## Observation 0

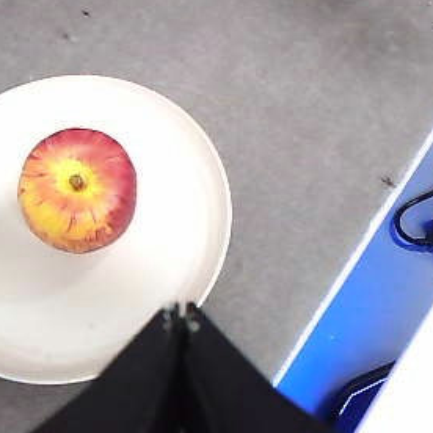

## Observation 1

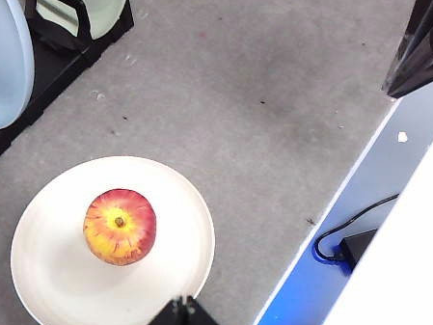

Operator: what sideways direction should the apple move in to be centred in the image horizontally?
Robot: right
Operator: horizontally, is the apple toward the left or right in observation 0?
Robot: left
